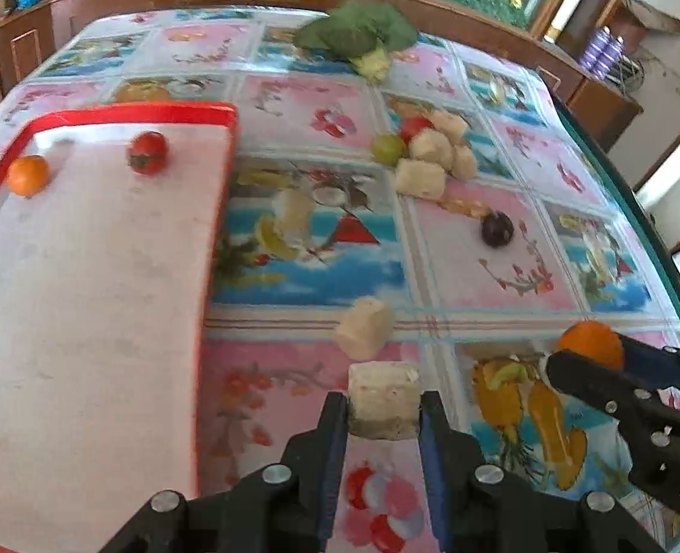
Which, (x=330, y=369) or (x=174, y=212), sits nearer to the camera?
(x=330, y=369)

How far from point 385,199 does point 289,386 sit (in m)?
0.154

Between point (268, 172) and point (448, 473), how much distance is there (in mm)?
233

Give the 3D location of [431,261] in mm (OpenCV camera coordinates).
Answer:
(60, -11, 242)

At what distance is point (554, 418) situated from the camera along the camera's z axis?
189mm

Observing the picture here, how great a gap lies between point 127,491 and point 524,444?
209mm

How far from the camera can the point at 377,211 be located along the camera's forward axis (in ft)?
0.843

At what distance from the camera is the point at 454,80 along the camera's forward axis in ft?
1.471

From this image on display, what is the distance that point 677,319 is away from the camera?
0.280 meters

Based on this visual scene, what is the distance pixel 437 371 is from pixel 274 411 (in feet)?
0.298

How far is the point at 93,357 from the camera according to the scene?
15.7cm

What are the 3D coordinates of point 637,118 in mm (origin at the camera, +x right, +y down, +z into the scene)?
(1268, -742, 1132)

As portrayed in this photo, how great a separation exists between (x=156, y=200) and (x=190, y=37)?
31.8 centimetres

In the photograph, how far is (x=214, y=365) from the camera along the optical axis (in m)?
0.173

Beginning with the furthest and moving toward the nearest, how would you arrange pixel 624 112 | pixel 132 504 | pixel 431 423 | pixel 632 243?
pixel 624 112
pixel 632 243
pixel 132 504
pixel 431 423

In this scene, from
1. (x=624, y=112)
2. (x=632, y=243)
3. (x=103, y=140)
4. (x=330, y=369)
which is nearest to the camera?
(x=330, y=369)

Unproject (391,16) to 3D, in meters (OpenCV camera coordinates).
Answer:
(0.050, -0.308, 0.358)

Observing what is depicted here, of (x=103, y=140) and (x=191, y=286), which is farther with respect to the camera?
(x=103, y=140)

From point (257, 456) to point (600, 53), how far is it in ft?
5.339

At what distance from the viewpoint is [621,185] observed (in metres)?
0.405

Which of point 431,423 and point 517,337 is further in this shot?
point 517,337

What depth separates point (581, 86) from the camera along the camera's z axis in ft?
3.530

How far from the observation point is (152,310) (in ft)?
0.588
